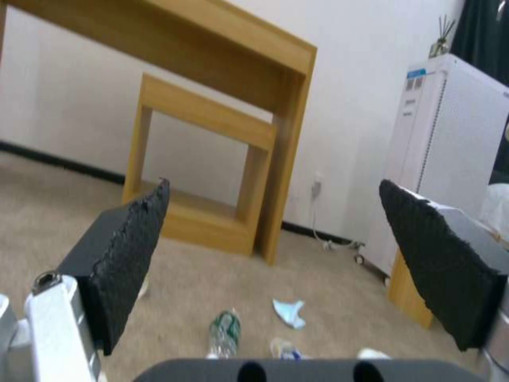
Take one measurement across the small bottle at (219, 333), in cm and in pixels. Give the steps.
Physical size ≈ 7.8 cm
Edge pixels: (209, 332), (239, 336)
Size in pixels = √((239 − 209)² + (336 − 332)²) = 30 px
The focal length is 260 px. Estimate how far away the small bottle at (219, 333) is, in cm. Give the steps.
Distance from the camera = focal length × physical size ÷ size in pixels = 260 × 7.8 ÷ 30 = 67.6 cm
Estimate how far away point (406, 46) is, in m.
2.073
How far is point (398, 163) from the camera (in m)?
1.609
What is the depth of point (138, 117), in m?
1.045
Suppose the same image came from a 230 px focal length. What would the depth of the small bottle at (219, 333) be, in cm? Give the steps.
Distance from the camera = focal length × physical size ÷ size in pixels = 230 × 7.8 ÷ 30 = 59.8 cm
